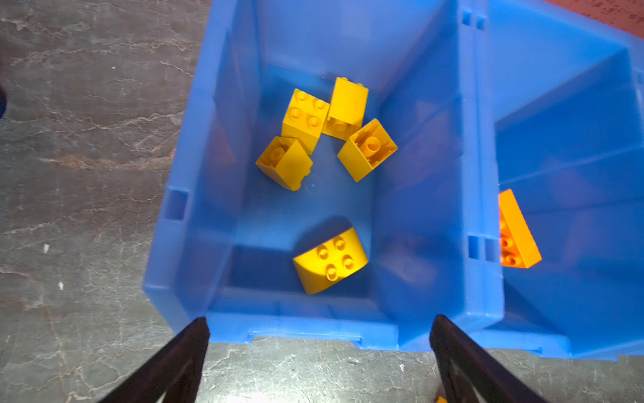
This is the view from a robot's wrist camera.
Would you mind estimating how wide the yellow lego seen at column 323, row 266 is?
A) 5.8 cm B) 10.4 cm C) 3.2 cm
C
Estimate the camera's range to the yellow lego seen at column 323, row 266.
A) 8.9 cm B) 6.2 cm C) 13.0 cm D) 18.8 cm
D
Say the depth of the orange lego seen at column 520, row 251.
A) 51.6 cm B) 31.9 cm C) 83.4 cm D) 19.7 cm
D
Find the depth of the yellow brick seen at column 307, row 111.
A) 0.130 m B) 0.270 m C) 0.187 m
C
